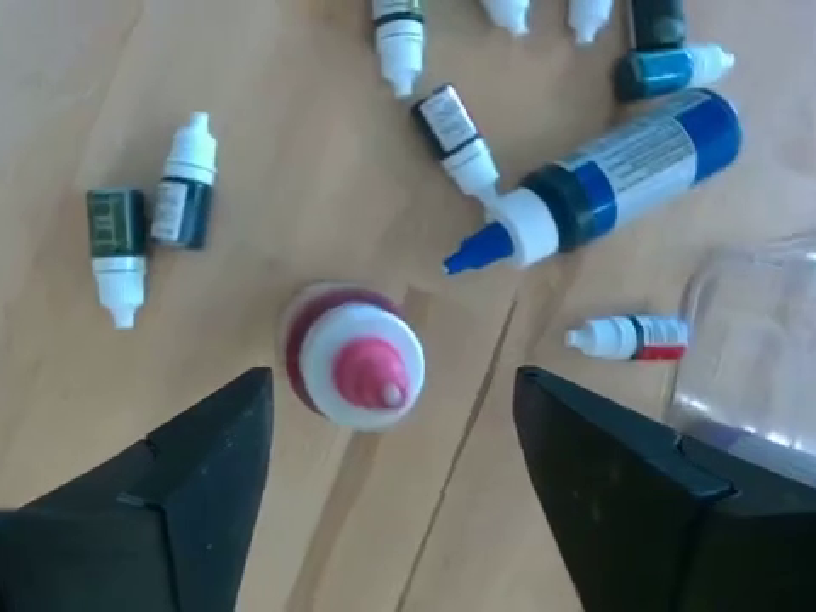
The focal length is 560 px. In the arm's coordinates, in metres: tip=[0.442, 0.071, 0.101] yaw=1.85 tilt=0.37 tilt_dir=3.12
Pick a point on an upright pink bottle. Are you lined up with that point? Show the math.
Upright pink bottle: pixel (356, 354)
Spot straight below the gripper: (407, 395)
Error right in the picture ≈ -0.009 m
Error up in the picture ≈ 0.007 m
Picture right, in the arm's axes = (cos(yaw), sin(yaw)) = (cos(1.85), sin(1.85)) = (-0.276, 0.961)
Picture up, in the arm's axes = (-sin(yaw), cos(yaw)) = (-0.961, -0.276)
Move = error right × picture right + error up × picture up = -0.009 × (-0.276, 0.961) + 0.007 × (-0.961, -0.276) = (-0.004, -0.011) m
Goal = tip + move = (0.442, 0.071) + (-0.004, -0.011) = (0.438, 0.060) m
Distance to move = √((-0.004)² + (-0.011)²) = 0.012 m
Lined up (within 0.02 m)? 0.012 < 0.02, so yes
